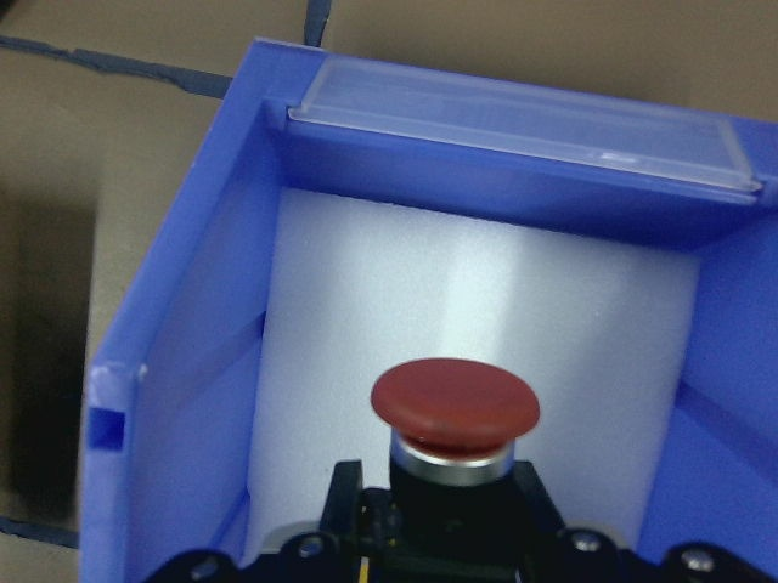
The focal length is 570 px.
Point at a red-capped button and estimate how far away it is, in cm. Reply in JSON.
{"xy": [452, 406], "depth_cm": 13.3}
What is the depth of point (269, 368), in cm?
23.7
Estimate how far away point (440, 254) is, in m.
0.229
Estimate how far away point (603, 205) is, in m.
0.204
